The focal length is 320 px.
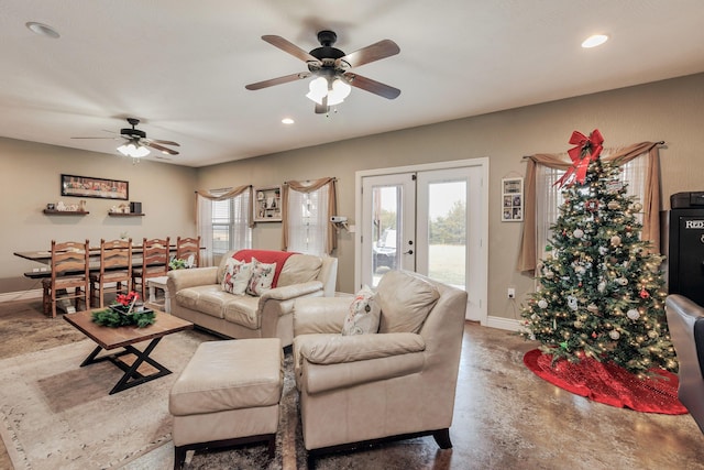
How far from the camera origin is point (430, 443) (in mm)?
1812

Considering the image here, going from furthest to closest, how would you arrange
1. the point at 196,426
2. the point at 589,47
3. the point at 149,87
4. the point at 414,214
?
the point at 414,214 > the point at 149,87 > the point at 589,47 > the point at 196,426

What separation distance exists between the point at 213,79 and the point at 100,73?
958mm

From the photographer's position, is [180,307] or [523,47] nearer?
[523,47]

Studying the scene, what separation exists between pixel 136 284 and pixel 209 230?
1907 mm

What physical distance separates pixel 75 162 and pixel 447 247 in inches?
252

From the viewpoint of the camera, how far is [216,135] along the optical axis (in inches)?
192

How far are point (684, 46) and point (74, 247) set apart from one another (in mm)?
6717

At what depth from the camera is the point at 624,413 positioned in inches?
83.3

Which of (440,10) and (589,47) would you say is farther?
(589,47)

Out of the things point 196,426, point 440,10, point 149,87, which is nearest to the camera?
point 196,426

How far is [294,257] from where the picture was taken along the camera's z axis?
366cm

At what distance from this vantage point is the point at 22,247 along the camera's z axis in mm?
5082

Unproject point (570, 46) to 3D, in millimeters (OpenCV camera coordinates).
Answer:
(1642, -1415, 2408)

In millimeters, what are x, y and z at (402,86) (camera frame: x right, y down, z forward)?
(490, -1453, 3133)

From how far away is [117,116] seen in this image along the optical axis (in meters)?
3.97

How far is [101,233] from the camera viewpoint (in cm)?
595

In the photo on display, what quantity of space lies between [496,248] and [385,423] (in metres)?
2.77

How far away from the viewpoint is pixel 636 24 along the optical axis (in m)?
2.14

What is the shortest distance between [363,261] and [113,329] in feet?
10.3

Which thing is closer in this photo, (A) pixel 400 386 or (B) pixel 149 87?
(A) pixel 400 386

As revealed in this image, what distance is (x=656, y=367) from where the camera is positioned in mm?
2701

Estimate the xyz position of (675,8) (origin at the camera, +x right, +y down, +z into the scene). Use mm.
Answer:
(2014, -1409, 1990)
